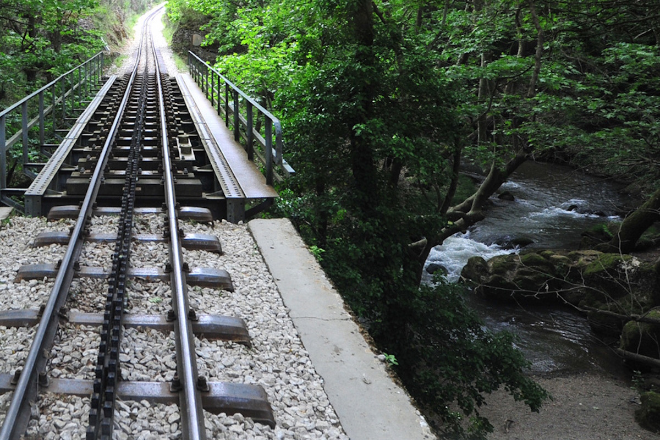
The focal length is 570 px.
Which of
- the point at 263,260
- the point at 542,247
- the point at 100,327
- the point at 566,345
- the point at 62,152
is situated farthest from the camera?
the point at 542,247

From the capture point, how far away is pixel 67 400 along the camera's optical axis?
334 centimetres

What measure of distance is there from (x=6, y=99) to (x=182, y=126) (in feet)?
26.9

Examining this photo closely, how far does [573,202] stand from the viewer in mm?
20906

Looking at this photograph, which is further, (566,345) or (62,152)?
(566,345)

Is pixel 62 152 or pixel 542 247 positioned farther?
pixel 542 247

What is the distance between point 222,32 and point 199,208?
18185 millimetres

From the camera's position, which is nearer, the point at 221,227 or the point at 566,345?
the point at 221,227

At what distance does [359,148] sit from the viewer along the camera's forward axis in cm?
959

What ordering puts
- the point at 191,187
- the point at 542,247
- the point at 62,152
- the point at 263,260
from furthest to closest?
the point at 542,247
the point at 62,152
the point at 191,187
the point at 263,260

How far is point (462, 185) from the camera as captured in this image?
2133cm

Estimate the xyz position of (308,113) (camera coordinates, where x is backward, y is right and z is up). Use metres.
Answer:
(-9.48, -0.36, 1.78)

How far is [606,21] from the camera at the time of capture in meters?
10.4

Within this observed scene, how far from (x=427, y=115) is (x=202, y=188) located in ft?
14.3

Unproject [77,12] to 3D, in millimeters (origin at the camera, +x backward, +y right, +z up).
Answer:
(-17719, -7844, 6458)

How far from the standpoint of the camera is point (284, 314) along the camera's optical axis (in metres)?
4.70

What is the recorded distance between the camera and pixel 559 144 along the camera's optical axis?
9.46m

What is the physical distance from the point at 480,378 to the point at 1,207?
7.20 m

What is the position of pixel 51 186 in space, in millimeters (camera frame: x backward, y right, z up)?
(-7852, -3840, 459)

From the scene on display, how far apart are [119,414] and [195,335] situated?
3.31ft

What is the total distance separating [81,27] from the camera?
27844 millimetres

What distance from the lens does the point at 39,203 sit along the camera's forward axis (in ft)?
22.7

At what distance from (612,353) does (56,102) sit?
13.4 m
